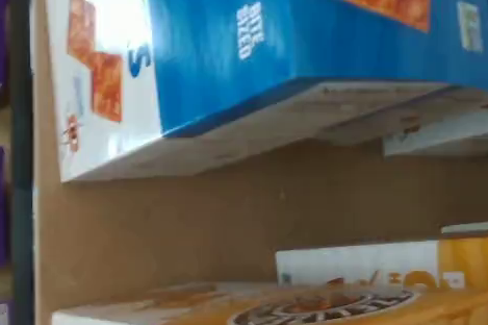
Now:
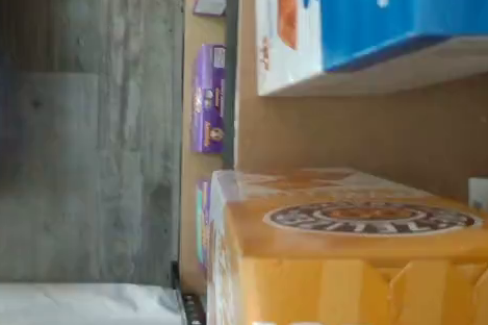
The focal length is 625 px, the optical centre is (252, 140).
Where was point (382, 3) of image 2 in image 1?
[244, 55]
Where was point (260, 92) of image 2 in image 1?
[64, 177]
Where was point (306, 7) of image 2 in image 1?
[135, 76]
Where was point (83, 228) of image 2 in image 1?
out of view
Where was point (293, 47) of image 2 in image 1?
[117, 119]
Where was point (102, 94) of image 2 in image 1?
out of view
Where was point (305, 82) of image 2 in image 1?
[130, 156]
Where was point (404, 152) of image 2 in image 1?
[215, 232]
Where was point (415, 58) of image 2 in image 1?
[266, 116]
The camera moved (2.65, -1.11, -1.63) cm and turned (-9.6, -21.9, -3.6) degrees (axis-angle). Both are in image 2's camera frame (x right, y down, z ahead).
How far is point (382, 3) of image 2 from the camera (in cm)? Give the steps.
Match in image 1: (244, 55)
Lens distortion: small
With the camera's turn undone = (244, 55) rotated by (9.6, 21.9, 3.6) degrees = (509, -60)
Shift in x = 509 − 382 = 127 px
Pixels from centre = 509 − 252 = 257 px
Depth = (focal length × move right − pixels from centre × move ahead) / shift = (625 × 2.65 − 257 × (-1.63)) / 127 = (1656.25 − (-418.91)) / 127 = 2075.16 / 127 = 16.3 cm
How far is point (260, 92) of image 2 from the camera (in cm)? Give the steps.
Match in image 1: (64, 177)
Lens distortion: small
With the camera's turn undone = (64, 177) rotated by (9.6, 21.9, 3.6) degrees = (310, 67)
Shift in x = 310 − 260 = 50 px
Pixels from centre = 310 − 252 = 58 px
Depth = (focal length × move right − pixels from centre × move ahead) / shift = (625 × 2.65 − 58 × (-1.63)) / 50 = (1656.25 − (-94.54)) / 50 = 1750.79 / 50 = 35.0 cm
